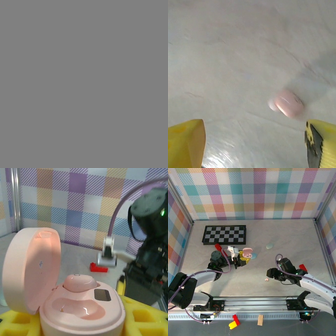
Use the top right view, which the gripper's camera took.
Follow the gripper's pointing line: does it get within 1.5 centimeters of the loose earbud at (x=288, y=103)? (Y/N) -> N
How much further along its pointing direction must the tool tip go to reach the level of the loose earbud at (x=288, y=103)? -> 4.6 centimeters
